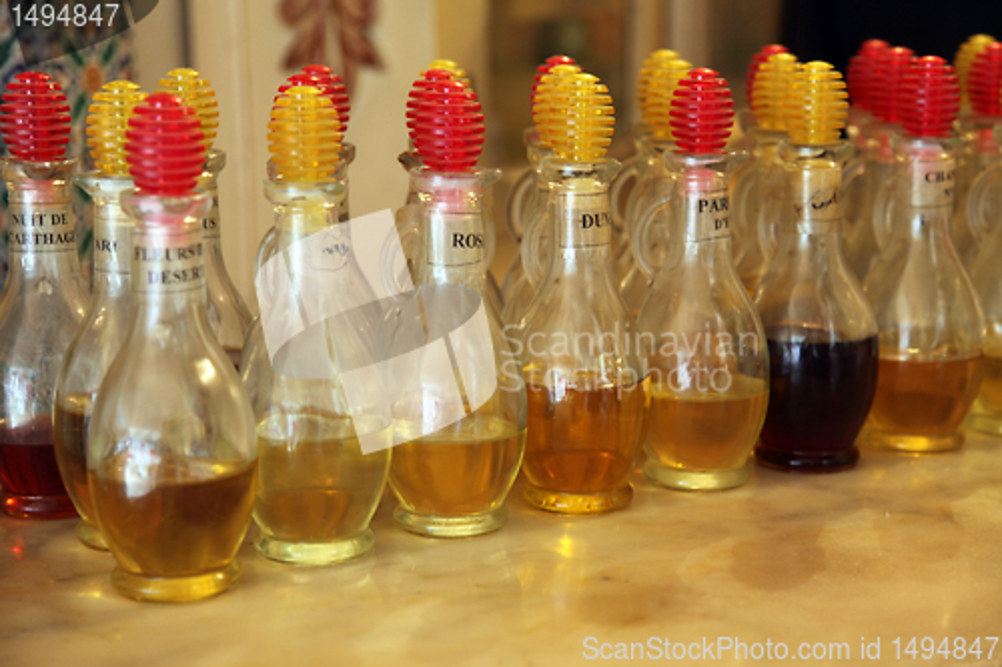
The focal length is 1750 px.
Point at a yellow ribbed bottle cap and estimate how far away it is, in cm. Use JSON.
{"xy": [111, 125], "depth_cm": 83.6}
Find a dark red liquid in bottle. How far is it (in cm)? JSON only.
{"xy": [816, 403], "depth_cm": 97.9}
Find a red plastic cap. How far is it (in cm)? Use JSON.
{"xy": [165, 147], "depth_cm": 75.9}
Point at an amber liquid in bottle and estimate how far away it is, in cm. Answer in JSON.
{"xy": [173, 517], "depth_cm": 78.3}
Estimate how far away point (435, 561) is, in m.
0.863
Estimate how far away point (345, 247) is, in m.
0.857
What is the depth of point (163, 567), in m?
0.799
